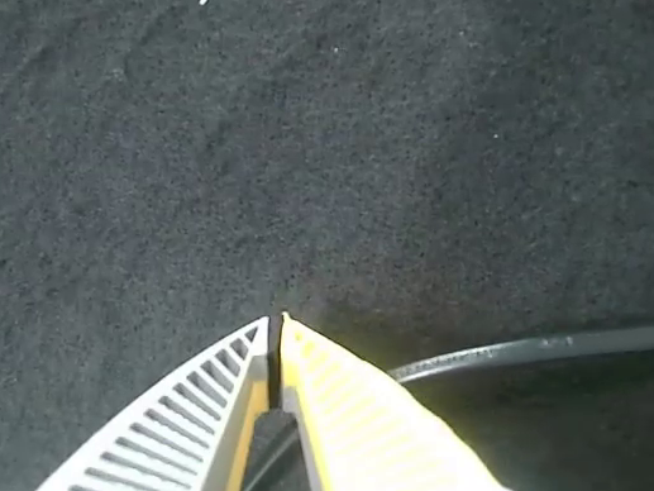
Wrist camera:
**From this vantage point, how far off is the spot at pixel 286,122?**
5.4 in

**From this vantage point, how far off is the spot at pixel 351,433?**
3.6 in

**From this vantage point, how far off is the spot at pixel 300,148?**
5.4 in

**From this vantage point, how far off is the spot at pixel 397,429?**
3.5 in

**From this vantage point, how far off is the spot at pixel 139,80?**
5.8 in

